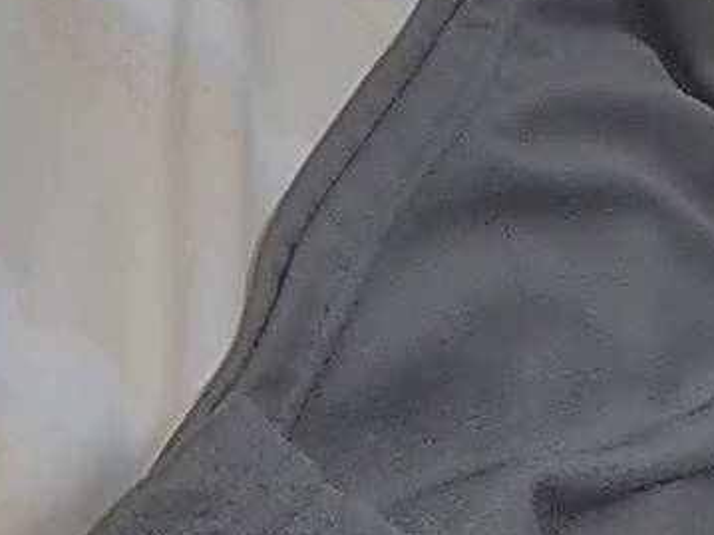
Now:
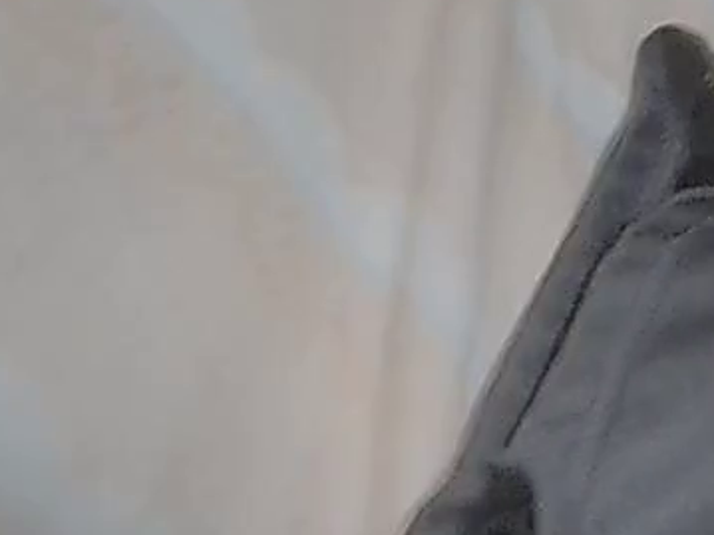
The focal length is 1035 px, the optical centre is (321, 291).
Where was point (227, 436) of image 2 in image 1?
[34, 161]
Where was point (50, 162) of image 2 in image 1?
out of view
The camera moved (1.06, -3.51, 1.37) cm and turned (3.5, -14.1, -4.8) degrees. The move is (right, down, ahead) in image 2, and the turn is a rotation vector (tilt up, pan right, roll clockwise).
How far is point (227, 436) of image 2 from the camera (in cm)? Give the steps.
Same point in image 1: (34, 161)
Lens distortion: small
Without the rotation = (34, 161) rotated by (-3.5, 14.1, 4.8) degrees = (305, 216)
Parallax in y = 216 − 436 = -220 px
Pixels from centre = 216 − 291 = -75 px
Depth = (focal length × move down − pixels from centre × move ahead) / parallax = (1035 × (-3.51) − (-75) × 1.37) / (-220) = (-3632.85 − (-102.75)) / (-220) = -3530.1 / (-220) = 16.0 cm
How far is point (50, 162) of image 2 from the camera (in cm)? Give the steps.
Same point in image 1: out of view, so can't triangulate
Depth ≈ 15.8 cm
